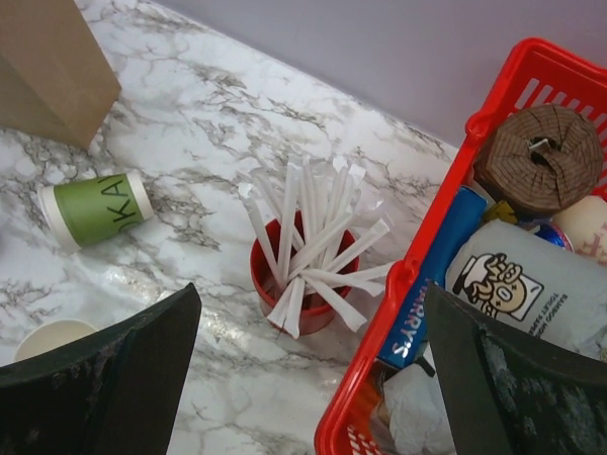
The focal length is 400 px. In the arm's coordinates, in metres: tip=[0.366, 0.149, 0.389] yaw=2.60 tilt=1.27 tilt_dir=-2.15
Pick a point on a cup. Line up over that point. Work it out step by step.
Cup: at (86, 211)
Spot straight below the gripper: (289, 376)
Error right in the image ~ -0.245 m
Error up in the image ~ 0.178 m
Image right, in the arm's axes = (cos(yaw), sin(yaw)) = (cos(2.60), sin(2.60)) = (-0.857, 0.516)
Image up, in the arm's axes = (-sin(yaw), cos(yaw)) = (-0.516, -0.857)
Move = error right * image right + error up * image up = -0.245 * (-0.857, 0.516) + 0.178 * (-0.516, -0.857) = (0.118, -0.279) m
Target = tip + move = (0.366, 0.149) + (0.118, -0.279) = (0.484, -0.130) m
Distance to move = sqrt(0.118**2 + (-0.279)**2) = 0.303 m
Already lined up (within 0.02 m)? 0.303 >= 0.02, so no
